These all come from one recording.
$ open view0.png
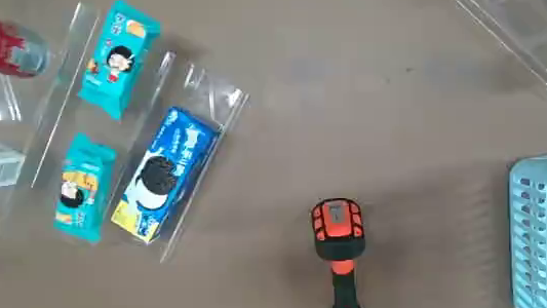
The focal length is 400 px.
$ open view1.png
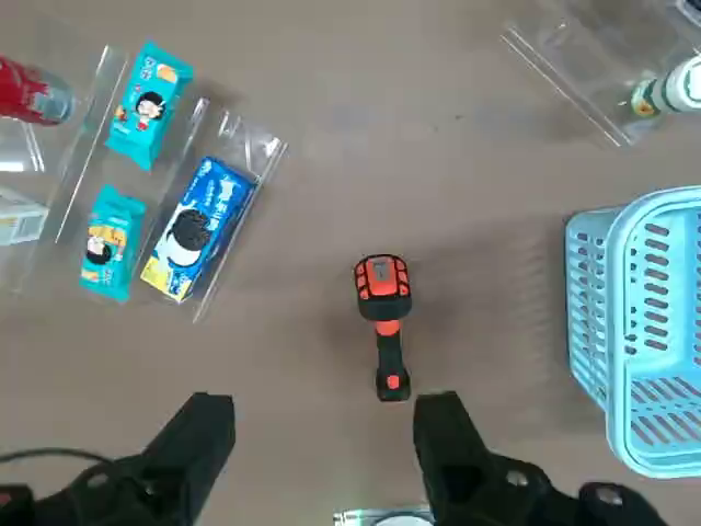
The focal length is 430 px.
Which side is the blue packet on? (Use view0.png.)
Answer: Left
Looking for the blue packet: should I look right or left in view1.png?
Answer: Left
